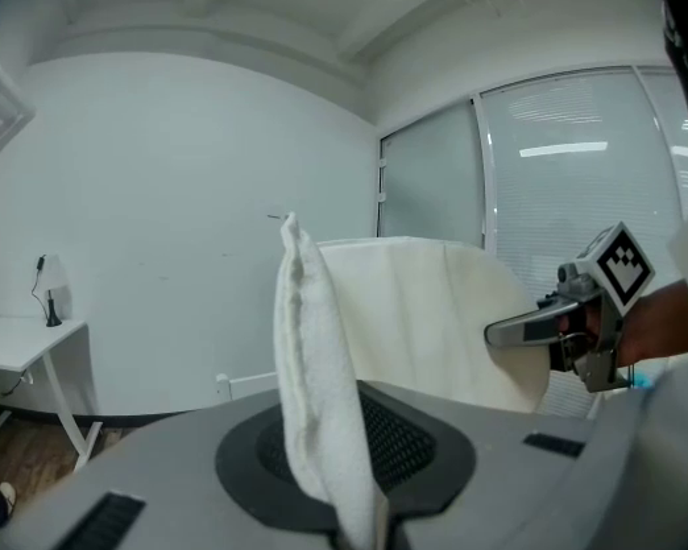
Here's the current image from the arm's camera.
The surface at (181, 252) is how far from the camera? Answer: The camera is 98.1 cm from the surface at (181, 252).
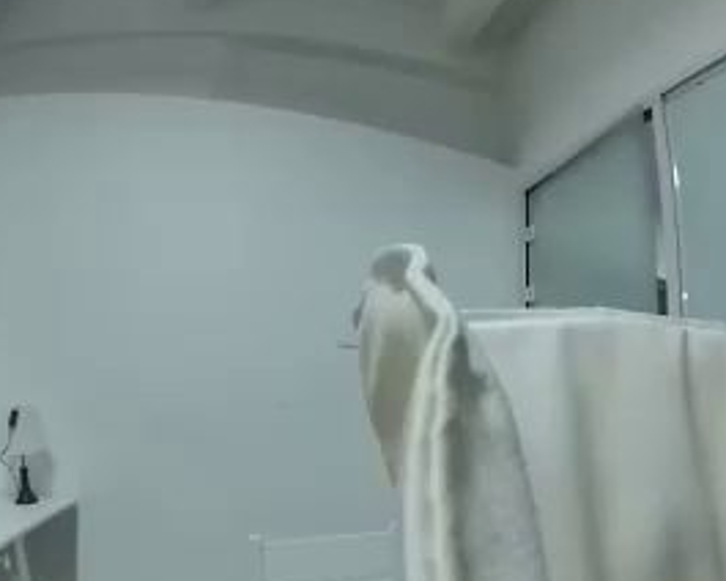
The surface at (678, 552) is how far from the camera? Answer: The camera is 11.1 cm from the surface at (678, 552).
